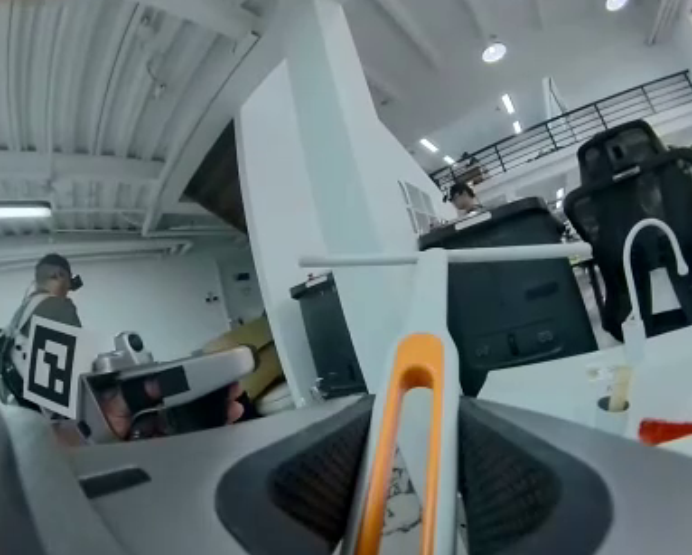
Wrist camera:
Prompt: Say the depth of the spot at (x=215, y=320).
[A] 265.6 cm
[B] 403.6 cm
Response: B

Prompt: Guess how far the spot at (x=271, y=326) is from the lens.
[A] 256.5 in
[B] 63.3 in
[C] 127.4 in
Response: B

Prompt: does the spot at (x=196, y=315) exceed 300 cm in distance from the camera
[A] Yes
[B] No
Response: A

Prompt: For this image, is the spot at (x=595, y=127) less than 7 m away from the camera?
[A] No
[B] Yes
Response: B

